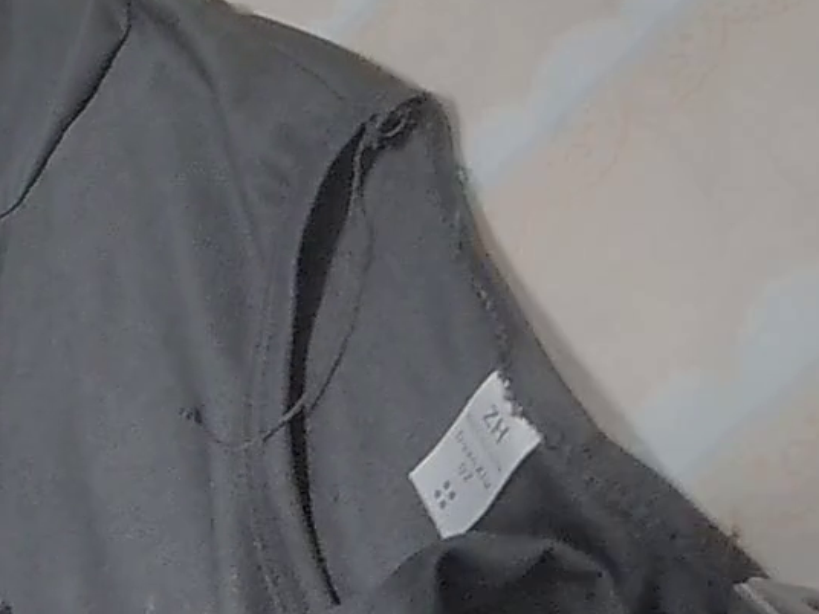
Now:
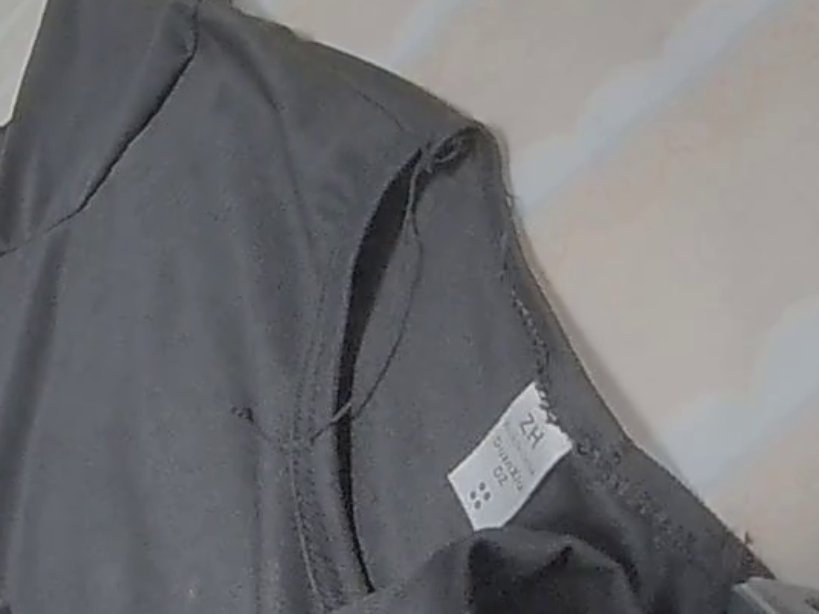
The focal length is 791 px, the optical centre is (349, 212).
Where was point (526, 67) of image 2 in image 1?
[475, 31]
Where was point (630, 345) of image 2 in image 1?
[598, 327]
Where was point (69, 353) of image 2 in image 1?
[14, 356]
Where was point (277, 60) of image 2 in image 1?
[211, 36]
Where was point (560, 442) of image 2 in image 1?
[526, 435]
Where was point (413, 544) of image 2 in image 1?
[378, 550]
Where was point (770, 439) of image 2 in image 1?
[754, 424]
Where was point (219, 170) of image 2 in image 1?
[158, 155]
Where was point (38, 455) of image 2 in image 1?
out of view
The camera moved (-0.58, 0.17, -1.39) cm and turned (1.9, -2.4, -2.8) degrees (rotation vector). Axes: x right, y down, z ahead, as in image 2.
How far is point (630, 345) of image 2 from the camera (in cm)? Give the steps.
Match in image 1: (598, 327)
Lens distortion: too large to triangulate
Estimated depth ≈ 16.2 cm
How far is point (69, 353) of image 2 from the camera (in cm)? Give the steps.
Match in image 1: (14, 356)
Lens distortion: too large to triangulate
Estimated depth ≈ 27.7 cm
